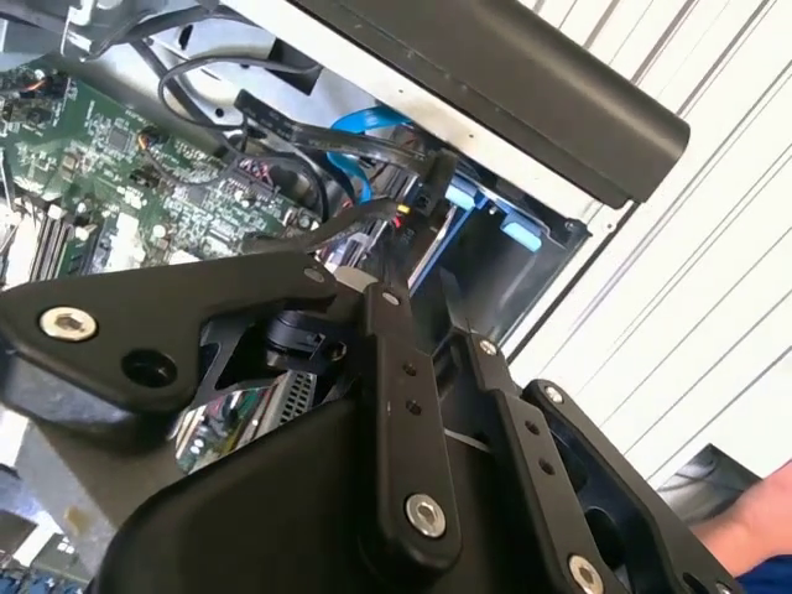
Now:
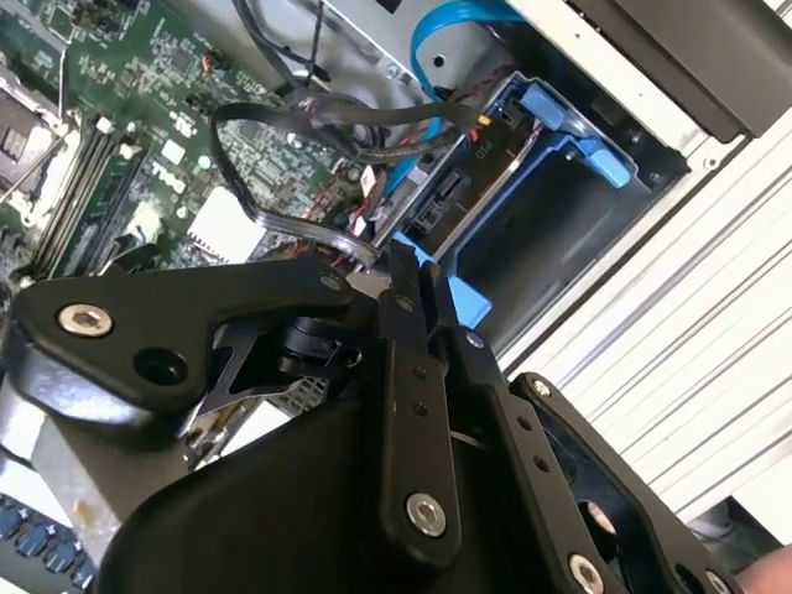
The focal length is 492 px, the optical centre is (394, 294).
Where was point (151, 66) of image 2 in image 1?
[90, 147]
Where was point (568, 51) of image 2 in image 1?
[464, 149]
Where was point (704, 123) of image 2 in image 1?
[597, 194]
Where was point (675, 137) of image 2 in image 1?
[573, 210]
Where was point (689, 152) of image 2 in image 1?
[588, 220]
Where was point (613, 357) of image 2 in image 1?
[575, 347]
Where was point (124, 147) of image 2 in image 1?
[79, 230]
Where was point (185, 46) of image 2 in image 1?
[119, 124]
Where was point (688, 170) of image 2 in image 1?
[590, 234]
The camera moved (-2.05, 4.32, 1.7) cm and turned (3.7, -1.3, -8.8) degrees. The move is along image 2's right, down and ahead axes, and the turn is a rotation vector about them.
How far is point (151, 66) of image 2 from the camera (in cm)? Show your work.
In image 1: (90, 147)
Lens distortion: small
With the camera's turn undone = (90, 147) rotated by (-3.7, 1.3, 8.8) degrees = (134, 140)
Shift in y = 140 - 66 = 74 px
Pixels from centre = 140 - 294 = -154 px
Depth = (focal length · move down - pixels from centre · move ahead) / shift = (492 · 4.32 - (-154) · 1.7) / 74 = (2125.44 - (-261.8)) / 74 = 2387.24 / 74 = 32.3 cm
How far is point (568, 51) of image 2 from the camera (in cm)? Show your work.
In image 1: (464, 149)
Lens distortion: small
With the camera's turn undone = (464, 149) rotated by (-3.7, 1.3, 8.8) degrees = (493, 195)
Shift in y = 195 - 51 = 144 px
Pixels from centre = 195 - 294 = -99 px
Depth = (focal length · move down - pixels from centre · move ahead) / shift = (492 · 4.32 - (-99) · 1.7) / 144 = (2125.44 - (-168.3)) / 144 = 2293.74 / 144 = 15.9 cm
